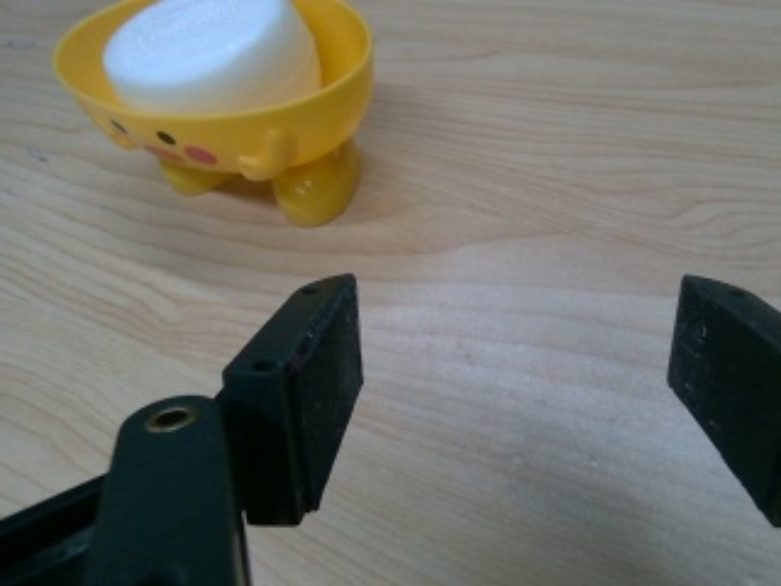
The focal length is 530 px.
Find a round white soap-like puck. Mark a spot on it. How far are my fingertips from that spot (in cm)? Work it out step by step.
Where the fingertips would meet: at (514, 333), depth ≈ 11.2 cm
Round white soap-like puck: at (201, 54), depth ≈ 16.0 cm
Forward = object depth - fingertip depth = 16.0 - 11.2 = 4.8 cm
Right of the fingertips ≈ -9.1 cm
Down from the fingertips ≈ -8.1 cm
Straight-line distance = √(forward² + right² + down²) = √(4.8² + (-9.1)² + (-8.1)²) = 13.1 cm
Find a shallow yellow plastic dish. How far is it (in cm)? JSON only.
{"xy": [284, 142], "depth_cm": 16.2}
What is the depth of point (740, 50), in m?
0.224
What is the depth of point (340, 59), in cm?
18.5
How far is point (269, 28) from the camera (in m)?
0.165
